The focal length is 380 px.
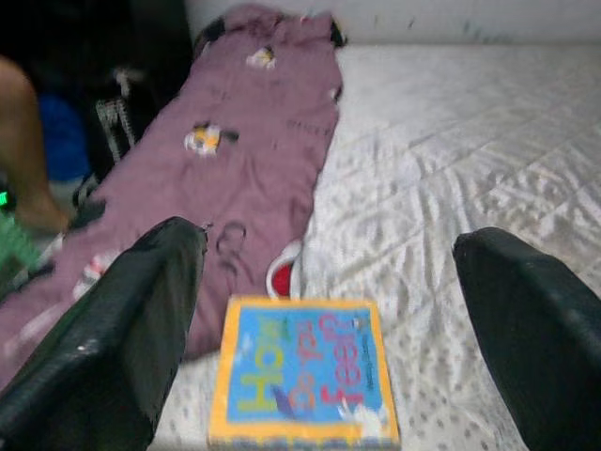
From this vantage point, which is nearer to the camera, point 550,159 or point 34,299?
point 34,299

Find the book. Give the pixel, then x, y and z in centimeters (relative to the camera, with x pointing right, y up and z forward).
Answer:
[300,371], at (0.2, -16.4, 41.8)

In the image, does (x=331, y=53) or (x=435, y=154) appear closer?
(x=435, y=154)

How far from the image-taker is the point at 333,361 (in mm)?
427

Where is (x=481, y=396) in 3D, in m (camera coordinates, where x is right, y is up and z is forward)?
(0.194, -0.186, 0.406)

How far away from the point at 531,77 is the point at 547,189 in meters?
0.539

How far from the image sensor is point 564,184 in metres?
0.670

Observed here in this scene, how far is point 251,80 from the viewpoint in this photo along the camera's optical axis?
1023mm

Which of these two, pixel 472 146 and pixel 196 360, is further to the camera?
pixel 472 146

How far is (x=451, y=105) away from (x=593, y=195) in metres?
0.389

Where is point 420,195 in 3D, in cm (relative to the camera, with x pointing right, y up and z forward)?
(20.9, 4.4, 66.1)

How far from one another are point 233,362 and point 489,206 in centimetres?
47.7

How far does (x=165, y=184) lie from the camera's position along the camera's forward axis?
687 millimetres

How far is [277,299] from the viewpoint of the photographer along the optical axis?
483 mm

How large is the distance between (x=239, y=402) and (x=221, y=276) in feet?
0.515

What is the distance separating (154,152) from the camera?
2.570ft

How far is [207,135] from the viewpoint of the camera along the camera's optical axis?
2.718 feet

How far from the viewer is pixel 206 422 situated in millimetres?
391
